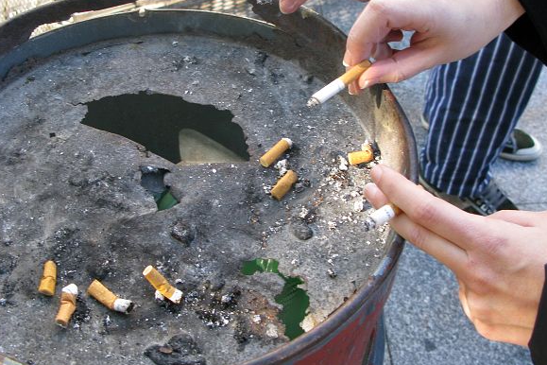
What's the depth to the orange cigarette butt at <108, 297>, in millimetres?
The z-distance from the camera to the orange cigarette butt at <108, 297> is 708 mm.
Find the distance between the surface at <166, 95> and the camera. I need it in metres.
Seen from the camera, the surface at <166, 95> lies at a depth of 0.889 m.
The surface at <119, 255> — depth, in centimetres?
In this image, the depth of the surface at <119, 255> is roughly 75.1 cm.
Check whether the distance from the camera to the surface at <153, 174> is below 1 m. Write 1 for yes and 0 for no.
1
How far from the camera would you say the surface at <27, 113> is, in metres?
The distance from the camera to the surface at <27, 113> is 0.871 m.
